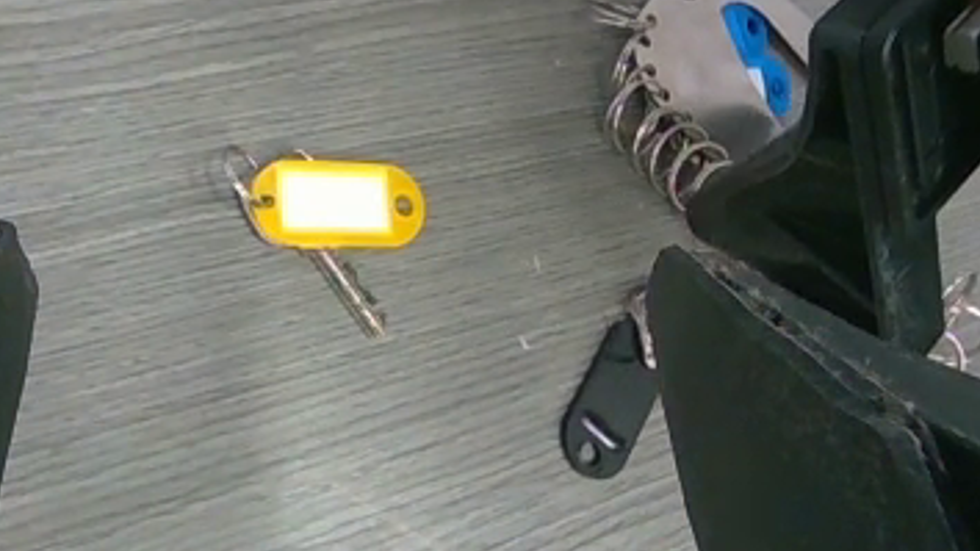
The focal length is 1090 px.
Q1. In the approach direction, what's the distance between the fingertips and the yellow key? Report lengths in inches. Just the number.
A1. 3.1

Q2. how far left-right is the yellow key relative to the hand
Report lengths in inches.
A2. 0.4 to the left

